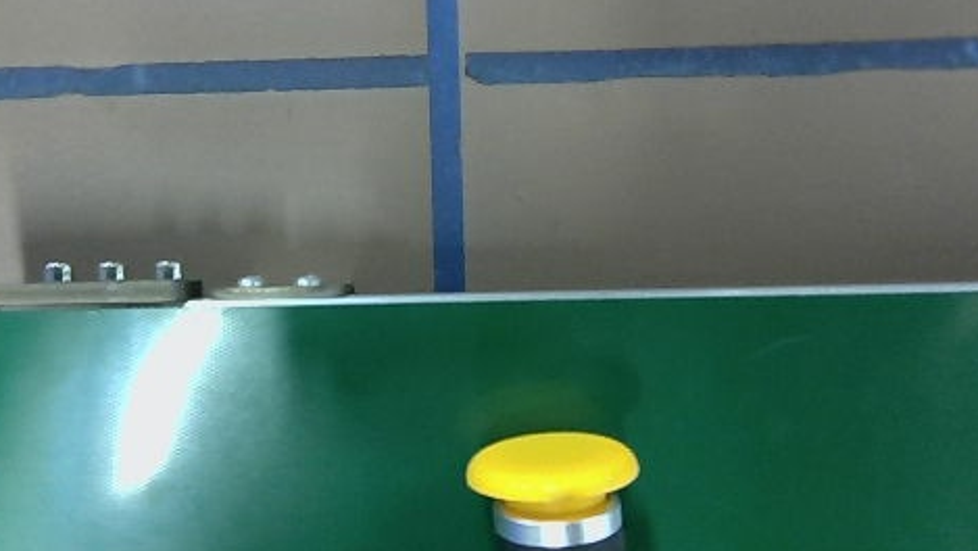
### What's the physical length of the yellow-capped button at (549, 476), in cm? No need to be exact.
Approx. 4 centimetres.

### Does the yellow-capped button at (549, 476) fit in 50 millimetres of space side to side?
Yep.

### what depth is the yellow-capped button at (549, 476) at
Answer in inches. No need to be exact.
Approx. 9 inches.

